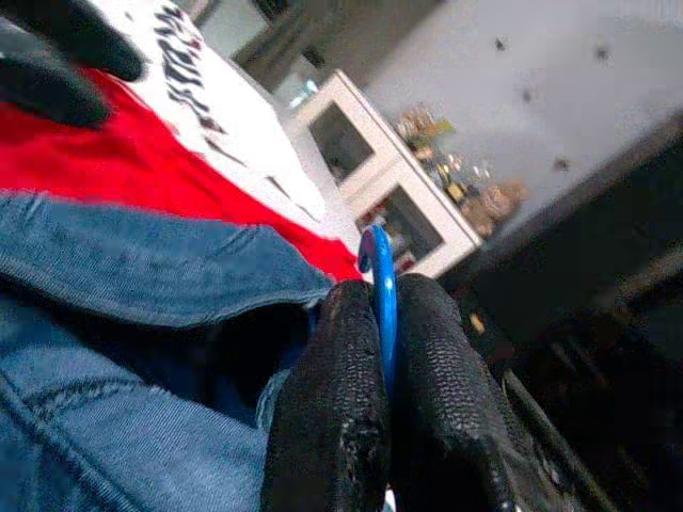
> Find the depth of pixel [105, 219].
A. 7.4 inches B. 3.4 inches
A
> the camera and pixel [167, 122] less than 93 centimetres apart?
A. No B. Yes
B
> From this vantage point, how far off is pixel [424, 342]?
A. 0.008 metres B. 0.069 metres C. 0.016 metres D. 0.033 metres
B
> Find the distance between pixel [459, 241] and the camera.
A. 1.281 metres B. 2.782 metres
A
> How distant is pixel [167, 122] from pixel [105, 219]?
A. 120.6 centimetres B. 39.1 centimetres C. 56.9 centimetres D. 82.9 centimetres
B
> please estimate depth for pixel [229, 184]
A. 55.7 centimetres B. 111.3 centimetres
A
